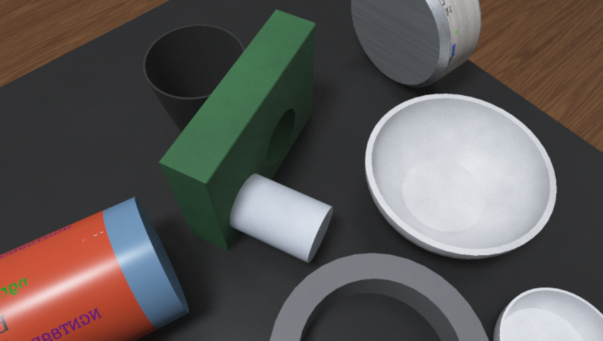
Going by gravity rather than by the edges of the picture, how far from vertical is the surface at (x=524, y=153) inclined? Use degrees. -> 21°.
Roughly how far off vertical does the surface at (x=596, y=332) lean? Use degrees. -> 11°.
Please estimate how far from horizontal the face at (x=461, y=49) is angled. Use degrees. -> 81°.
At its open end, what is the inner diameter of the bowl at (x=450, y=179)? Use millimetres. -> 94 millimeters.
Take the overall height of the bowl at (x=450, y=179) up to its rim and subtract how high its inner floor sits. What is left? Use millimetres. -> 31 millimeters.
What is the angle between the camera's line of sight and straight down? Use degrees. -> 31°.
